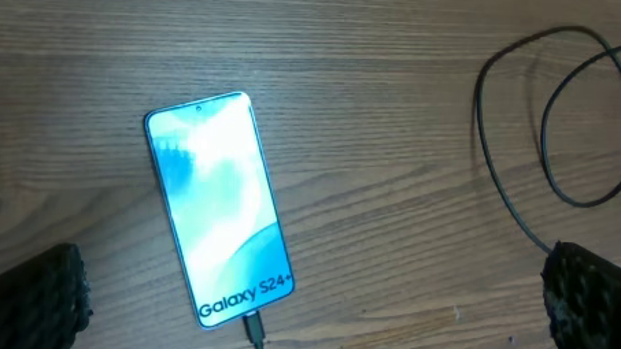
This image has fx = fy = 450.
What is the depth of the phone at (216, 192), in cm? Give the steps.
Real size ~ 15.5 cm
Edge pixels: (194, 102), (247, 312)
Size in the image = sqrt((247 - 194)**2 + (312 - 102)**2) = 217 px
Distance = focal length * real size / size in the image = 450 * 15.5 / 217 = 32.1 cm
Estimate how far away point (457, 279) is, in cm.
40.4
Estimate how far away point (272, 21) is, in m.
0.35
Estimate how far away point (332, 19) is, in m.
0.37
